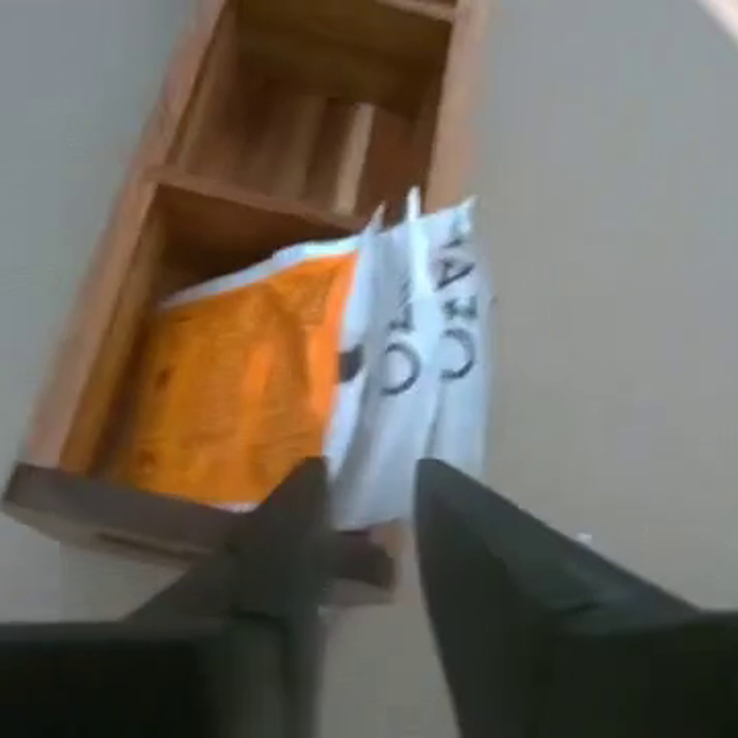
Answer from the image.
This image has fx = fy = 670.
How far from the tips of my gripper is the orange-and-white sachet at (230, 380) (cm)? Estimated at 4.5 cm.
